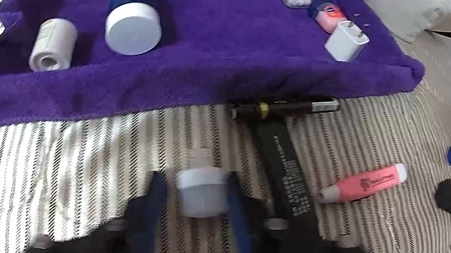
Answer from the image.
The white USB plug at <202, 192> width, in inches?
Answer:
About 0.9 in across.
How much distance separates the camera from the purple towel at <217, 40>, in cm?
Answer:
Roughly 17.7 cm from the viewpoint.
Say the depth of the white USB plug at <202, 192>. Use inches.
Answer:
About 4.3 in from the camera.
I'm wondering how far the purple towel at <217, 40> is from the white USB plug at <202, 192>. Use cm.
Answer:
roughly 11.6 cm
